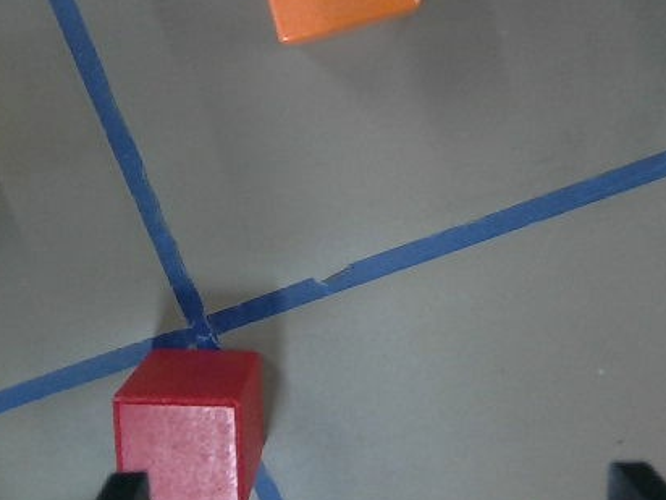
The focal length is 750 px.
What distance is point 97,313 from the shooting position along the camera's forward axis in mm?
330

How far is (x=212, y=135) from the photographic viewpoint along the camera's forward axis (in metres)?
0.308

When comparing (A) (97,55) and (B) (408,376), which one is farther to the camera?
(B) (408,376)

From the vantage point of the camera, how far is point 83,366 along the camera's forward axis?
33.7cm

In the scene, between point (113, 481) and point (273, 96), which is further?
point (273, 96)

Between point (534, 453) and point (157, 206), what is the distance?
0.195m

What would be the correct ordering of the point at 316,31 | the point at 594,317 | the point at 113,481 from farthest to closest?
the point at 594,317 → the point at 316,31 → the point at 113,481

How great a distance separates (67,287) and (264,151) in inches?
4.19

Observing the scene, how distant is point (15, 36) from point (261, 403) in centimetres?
18.6

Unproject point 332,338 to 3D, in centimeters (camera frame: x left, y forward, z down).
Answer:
(0.0, 32.7, 3.8)

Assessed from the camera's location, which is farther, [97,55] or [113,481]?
[97,55]

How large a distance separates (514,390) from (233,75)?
178 mm

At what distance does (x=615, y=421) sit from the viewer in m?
0.328

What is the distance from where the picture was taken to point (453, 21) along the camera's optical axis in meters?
0.293

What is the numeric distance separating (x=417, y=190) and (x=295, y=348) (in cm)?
8.7

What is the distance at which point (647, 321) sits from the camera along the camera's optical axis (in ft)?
1.040

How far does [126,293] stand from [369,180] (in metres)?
0.116

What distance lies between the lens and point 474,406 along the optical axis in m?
0.331

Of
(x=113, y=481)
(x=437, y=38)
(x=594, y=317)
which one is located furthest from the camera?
(x=594, y=317)

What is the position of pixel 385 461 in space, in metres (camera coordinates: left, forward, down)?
(-0.023, 0.339, 0.094)

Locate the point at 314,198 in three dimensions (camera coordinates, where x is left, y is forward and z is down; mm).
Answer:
(8, 313, -22)

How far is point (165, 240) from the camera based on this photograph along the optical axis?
32.1 centimetres

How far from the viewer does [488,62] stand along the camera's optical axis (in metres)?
0.296
